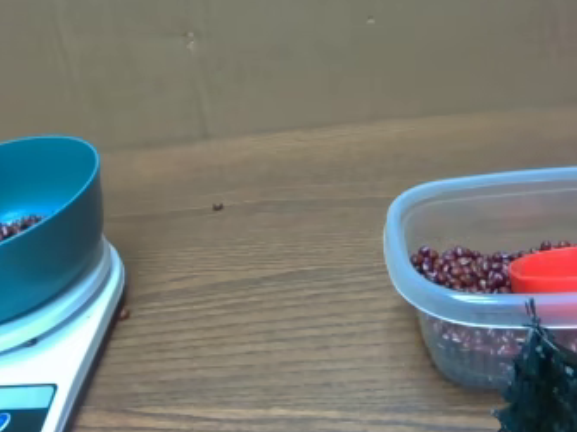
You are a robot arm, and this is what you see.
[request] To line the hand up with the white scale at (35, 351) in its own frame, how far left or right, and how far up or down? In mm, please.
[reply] Left by 129 millimetres, down by 179 millimetres
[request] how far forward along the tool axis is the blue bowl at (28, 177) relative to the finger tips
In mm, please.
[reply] Approx. 329 millimetres
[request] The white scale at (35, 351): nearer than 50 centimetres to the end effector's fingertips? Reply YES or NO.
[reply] YES
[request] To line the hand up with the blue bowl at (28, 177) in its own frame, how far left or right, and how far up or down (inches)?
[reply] Left by 6.9 inches, down by 5.1 inches
